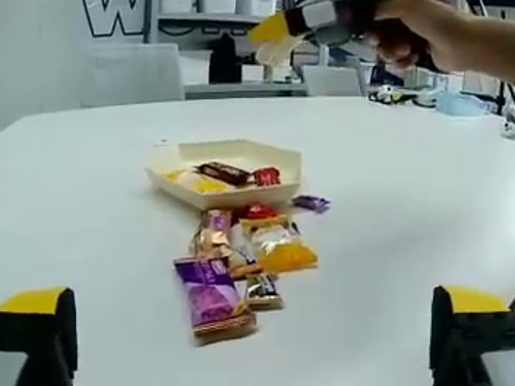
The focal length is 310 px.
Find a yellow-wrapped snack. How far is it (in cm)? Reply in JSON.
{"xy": [280, 247], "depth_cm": 25.7}
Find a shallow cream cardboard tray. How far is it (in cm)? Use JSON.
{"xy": [247, 155], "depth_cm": 50.8}
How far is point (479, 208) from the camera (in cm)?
34.8
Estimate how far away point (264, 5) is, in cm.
230.3
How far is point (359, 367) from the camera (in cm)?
15.1
